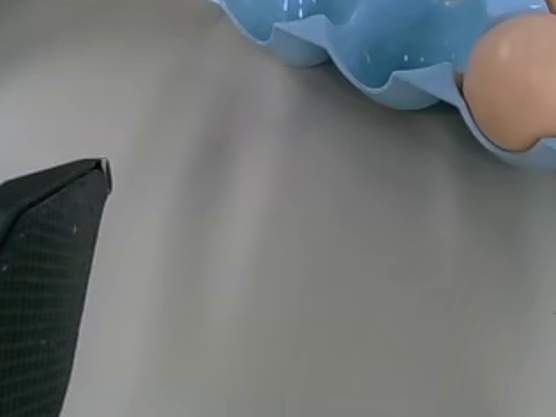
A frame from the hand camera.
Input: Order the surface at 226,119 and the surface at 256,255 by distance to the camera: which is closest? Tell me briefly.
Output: The surface at 256,255 is in front.
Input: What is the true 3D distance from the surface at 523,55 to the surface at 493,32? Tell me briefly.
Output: It's about 0.013m.
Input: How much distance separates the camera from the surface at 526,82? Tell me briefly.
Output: Estimated at 0.174m.
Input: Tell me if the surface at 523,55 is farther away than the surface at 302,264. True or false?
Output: false
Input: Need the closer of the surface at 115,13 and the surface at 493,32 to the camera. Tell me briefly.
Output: The surface at 493,32 is in front.
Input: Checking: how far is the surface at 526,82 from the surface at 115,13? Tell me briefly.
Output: About 0.190m apart.
